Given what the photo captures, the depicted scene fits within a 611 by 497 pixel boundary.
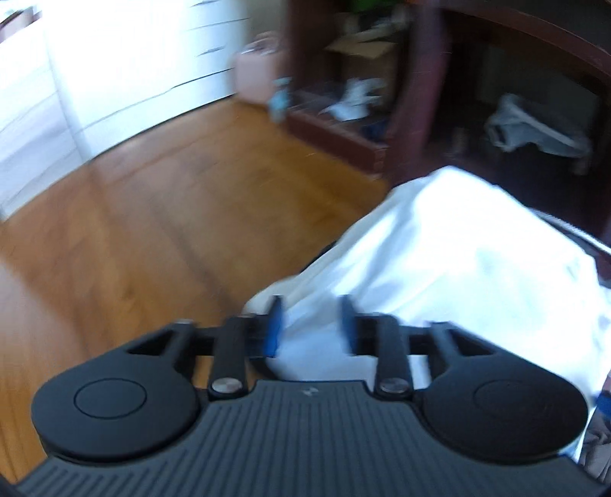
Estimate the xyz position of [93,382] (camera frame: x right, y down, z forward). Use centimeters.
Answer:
(-5.4, 3.4, 5.2)

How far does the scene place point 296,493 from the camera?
34 mm

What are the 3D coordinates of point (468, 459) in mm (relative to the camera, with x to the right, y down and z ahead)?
(30, 40, 37)

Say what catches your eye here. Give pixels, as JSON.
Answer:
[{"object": "white garment", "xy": [458, 260]}, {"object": "pink container", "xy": [256, 77]}, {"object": "lined bin", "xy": [535, 130]}]

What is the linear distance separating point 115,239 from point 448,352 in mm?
749

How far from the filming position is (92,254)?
0.56 m

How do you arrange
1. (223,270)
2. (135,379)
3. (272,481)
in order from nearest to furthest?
(272,481), (135,379), (223,270)

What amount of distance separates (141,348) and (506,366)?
109 millimetres

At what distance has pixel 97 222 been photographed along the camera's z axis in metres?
0.65

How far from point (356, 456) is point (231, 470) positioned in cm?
2.3

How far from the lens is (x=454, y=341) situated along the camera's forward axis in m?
0.08

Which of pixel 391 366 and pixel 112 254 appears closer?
pixel 391 366

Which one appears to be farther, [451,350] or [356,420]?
[451,350]

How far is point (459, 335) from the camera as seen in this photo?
3.26 inches

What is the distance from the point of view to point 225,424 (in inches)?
1.89

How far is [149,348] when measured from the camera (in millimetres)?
78

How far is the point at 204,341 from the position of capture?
0.09 m

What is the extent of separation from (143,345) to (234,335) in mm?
31
